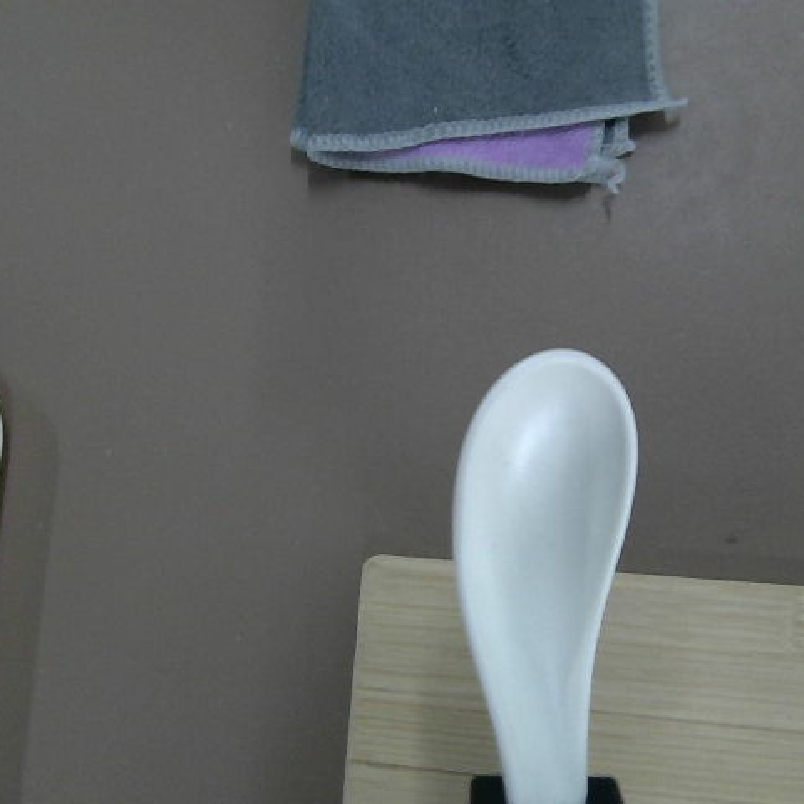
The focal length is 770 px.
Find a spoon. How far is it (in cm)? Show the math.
Position in the image: (545, 489)
Edge pixels: (501, 764), (566, 350)
Apparent size = sqrt((566 - 501)**2 + (764 - 350)**2) = 419 px
True size ~ 7.8 cm
Depth = focal length * true size / apparent size = 770 * 7.8 / 419 = 14.3 cm
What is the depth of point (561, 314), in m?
0.295
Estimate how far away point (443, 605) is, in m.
0.272
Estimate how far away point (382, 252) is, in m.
0.307
